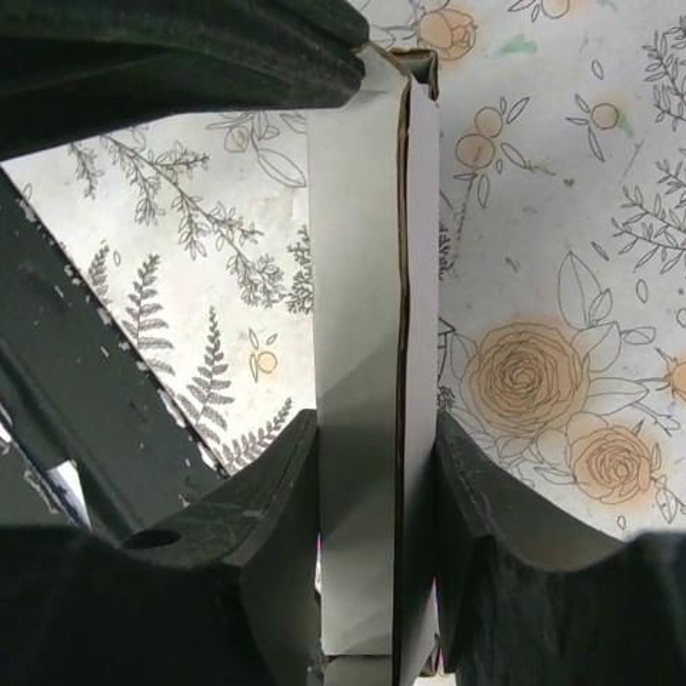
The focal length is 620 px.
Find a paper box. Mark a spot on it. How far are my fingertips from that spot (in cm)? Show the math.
Where the fingertips would meet: at (375, 426), depth ≈ 14.9 cm
Paper box: at (375, 139), depth ≈ 11.1 cm
Ahead = object depth - fingertip depth = 11.1 - 14.9 = -3.8 cm
Right of the fingertips ≈ 0.0 cm
Down from the fingertips ≈ -5.6 cm
Straight-line distance = √(ahead² + right² + down²) = √((-3.8)² + 0.0² + (-5.6)²) = 6.8 cm
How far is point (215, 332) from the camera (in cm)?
22.5
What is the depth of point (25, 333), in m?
0.24
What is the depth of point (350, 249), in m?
0.12
